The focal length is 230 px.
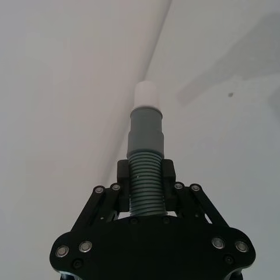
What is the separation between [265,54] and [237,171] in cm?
15.2

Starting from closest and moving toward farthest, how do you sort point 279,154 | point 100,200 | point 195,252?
1. point 195,252
2. point 100,200
3. point 279,154

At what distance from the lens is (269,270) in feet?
0.592

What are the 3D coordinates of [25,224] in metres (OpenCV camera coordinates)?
(-0.165, 0.123, 0.328)

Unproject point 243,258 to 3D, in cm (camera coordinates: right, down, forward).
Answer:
(4.1, 4.7, 9.1)

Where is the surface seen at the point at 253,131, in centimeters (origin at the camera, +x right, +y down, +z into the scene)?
(11.7, -0.9, 23.8)

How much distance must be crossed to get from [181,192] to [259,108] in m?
0.162

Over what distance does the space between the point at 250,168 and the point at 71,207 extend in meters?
0.268

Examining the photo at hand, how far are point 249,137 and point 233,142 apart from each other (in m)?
0.016

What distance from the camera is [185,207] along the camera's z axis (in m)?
0.128

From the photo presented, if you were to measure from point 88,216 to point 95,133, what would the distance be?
271mm

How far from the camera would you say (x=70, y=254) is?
9.6 centimetres

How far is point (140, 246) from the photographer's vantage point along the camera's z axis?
0.320ft

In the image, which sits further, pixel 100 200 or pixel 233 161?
pixel 233 161

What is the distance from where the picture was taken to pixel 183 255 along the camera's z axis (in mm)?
94

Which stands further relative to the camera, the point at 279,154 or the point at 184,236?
the point at 279,154

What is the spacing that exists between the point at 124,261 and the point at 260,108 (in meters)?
0.221

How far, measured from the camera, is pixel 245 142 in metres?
0.237

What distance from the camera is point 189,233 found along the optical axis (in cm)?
10.4

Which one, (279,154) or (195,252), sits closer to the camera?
(195,252)

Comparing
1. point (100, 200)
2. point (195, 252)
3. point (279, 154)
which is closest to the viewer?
point (195, 252)

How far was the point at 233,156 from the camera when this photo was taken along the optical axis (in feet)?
0.778

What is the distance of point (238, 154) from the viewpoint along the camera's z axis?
23.5cm
